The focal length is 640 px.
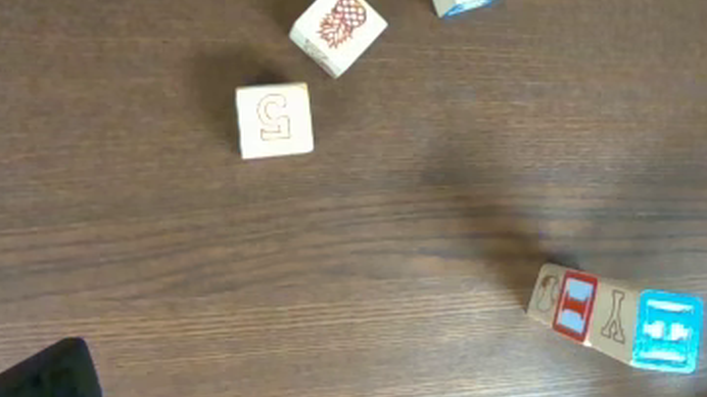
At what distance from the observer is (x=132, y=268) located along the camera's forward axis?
0.976ft

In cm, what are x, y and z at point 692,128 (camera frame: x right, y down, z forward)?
(19.7, -4.1, 35.1)

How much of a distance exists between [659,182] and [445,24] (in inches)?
5.98

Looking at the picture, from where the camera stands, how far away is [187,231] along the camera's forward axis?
0.989ft

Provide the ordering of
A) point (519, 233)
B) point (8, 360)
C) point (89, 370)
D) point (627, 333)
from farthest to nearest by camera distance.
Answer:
point (519, 233) > point (8, 360) > point (627, 333) > point (89, 370)

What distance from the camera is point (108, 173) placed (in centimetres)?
29.5

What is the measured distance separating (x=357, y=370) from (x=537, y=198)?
0.418 feet

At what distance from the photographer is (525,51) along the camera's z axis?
1.086ft

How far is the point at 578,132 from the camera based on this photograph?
337 mm

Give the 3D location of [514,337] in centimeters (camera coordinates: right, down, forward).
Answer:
(8.4, 7.2, 33.2)

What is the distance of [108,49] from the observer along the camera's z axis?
294 mm

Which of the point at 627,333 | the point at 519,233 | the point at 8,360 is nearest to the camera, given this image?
the point at 627,333

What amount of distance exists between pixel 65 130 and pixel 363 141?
0.134 meters

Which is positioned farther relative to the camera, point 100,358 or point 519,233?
point 519,233

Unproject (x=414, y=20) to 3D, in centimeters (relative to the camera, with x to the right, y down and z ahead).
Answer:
(3.1, -9.2, 32.0)

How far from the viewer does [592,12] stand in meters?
0.338

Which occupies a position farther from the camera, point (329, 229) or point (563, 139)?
point (563, 139)

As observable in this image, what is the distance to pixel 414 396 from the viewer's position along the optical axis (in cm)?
32.3

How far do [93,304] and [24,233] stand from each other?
4.2cm

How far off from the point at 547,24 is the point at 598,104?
5.3 cm

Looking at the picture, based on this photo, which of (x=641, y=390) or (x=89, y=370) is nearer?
(x=89, y=370)

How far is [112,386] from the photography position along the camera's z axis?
29.7 cm

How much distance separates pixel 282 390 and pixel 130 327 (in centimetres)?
7.5
